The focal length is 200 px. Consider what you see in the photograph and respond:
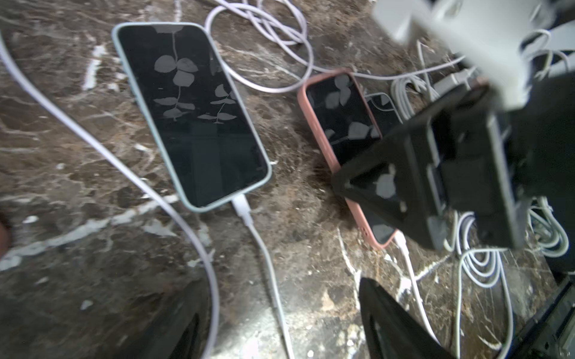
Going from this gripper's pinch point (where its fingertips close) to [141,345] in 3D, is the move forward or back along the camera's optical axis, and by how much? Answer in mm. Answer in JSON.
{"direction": "back", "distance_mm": 36}

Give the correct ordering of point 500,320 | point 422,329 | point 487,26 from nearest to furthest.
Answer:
point 422,329 → point 487,26 → point 500,320

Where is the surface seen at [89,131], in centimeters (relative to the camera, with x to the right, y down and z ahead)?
(-12.9, -2.6, 13.4)

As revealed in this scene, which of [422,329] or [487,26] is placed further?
[487,26]

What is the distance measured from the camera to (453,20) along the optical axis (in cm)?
9.6

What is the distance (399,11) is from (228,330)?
20.7cm

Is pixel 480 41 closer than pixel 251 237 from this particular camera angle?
Yes

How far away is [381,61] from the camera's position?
0.34 metres

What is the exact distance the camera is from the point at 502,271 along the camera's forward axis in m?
0.30

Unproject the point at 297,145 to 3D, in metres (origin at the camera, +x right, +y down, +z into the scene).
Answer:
(0.016, -0.027, 0.207)

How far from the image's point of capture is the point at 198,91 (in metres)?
0.17

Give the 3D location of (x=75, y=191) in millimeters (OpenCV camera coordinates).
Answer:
(-126, 10, 123)

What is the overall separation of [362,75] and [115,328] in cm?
34.2

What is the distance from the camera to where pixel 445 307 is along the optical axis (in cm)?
23.3

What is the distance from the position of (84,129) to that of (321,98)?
0.574ft

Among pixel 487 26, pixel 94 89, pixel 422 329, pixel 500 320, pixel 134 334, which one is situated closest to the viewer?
pixel 422 329

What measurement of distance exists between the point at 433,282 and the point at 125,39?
377mm

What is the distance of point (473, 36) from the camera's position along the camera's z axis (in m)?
0.09

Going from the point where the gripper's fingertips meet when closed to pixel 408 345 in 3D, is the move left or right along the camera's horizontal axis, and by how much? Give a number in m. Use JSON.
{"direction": "right", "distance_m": 0.038}

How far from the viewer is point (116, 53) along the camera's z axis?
0.16 metres

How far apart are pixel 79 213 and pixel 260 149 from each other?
0.12 meters

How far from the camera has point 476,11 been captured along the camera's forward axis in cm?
9.4

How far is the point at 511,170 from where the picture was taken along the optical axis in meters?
0.09

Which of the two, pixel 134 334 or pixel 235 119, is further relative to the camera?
pixel 235 119

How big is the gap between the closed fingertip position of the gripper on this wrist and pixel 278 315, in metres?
0.08

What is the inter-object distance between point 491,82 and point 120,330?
0.23 meters

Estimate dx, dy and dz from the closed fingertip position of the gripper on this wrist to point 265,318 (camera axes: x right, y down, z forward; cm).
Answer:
(-1.2, 4.9, 5.3)
